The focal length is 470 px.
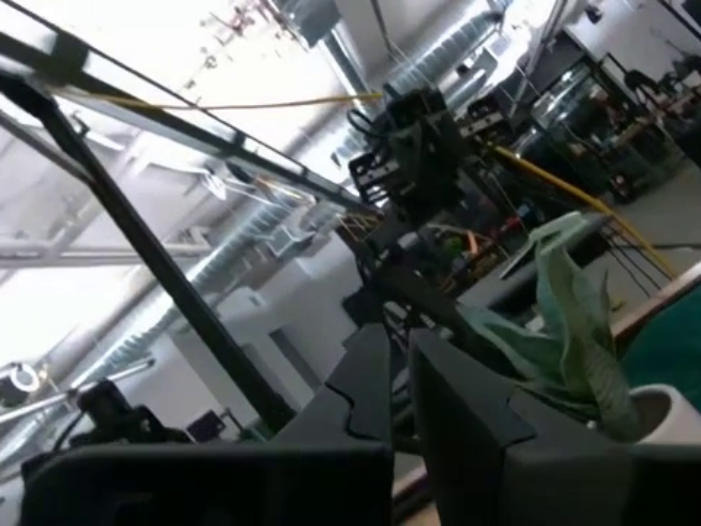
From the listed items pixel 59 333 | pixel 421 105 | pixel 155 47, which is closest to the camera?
pixel 421 105

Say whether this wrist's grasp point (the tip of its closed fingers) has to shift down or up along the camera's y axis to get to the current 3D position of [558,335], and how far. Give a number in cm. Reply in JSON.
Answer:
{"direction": "down", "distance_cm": 4.8}

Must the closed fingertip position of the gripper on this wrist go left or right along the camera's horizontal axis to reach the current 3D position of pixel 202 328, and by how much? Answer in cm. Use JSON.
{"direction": "left", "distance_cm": 26.7}

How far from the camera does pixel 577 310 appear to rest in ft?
1.273

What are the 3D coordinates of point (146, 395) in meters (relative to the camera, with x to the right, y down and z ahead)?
(-2.024, 1.312, 4.630)

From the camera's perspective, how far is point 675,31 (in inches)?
175.38

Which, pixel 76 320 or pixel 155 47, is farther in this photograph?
pixel 76 320

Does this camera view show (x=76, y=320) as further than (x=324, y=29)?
Yes

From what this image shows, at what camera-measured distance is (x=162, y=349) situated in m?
4.701

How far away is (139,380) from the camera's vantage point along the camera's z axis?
4641mm

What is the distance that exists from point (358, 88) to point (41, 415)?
4.232 metres

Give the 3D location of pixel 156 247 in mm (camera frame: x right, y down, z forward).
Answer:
(-344, -27, 833)

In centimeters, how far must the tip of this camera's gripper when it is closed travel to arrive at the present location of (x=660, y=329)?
58.7

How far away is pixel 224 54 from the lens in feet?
10.204

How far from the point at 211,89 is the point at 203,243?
76.36 inches

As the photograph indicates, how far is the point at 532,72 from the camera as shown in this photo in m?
5.000

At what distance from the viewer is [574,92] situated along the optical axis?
4.974m

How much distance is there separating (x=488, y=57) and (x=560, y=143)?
3.884 feet

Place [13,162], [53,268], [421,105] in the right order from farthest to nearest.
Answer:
[53,268], [13,162], [421,105]

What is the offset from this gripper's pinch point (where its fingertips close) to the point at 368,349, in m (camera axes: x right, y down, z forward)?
(-0.005, -0.003, -0.018)

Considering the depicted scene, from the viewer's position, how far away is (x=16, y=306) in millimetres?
3721

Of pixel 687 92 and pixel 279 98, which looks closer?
pixel 279 98

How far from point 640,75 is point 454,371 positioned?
18.831 feet

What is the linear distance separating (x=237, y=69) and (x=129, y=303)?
255.9cm

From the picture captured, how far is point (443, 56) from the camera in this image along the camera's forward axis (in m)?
4.692

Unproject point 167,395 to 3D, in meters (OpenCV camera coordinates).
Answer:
(-1.828, 1.318, 4.656)

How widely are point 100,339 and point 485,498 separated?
16.768 feet
